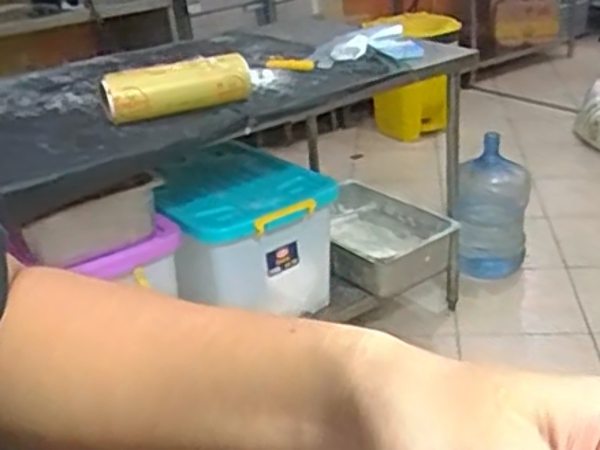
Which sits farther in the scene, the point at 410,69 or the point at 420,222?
the point at 420,222

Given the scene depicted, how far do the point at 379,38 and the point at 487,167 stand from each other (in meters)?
0.57

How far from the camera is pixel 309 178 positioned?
6.603ft

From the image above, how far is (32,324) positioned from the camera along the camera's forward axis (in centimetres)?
35.5

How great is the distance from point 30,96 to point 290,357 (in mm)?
1800

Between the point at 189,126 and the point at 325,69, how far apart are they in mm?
463

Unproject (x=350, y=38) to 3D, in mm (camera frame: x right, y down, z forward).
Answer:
(141, -513, 2138)

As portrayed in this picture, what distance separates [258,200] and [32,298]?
5.342ft

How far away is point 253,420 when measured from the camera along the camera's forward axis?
0.935ft

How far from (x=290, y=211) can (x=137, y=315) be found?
1.54 m

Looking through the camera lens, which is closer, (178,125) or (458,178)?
(178,125)

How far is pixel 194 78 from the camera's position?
1.71 m

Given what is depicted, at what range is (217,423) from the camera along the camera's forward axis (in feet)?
0.96

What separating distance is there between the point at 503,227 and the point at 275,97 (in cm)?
118.1

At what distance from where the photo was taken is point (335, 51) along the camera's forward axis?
2064 millimetres

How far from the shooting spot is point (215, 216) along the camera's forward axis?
1921 millimetres

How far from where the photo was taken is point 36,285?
0.37 meters

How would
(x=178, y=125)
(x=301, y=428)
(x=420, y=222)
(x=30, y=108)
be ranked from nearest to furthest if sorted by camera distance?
(x=301, y=428) < (x=178, y=125) < (x=30, y=108) < (x=420, y=222)

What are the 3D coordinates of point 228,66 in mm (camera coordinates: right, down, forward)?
(-156, -353, 1749)

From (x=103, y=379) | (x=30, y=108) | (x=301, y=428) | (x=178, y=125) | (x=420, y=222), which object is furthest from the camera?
(x=420, y=222)

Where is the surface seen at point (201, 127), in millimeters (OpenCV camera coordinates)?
(-205, -204, 1658)

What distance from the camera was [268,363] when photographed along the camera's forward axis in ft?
0.93

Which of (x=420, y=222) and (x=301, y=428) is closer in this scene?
(x=301, y=428)
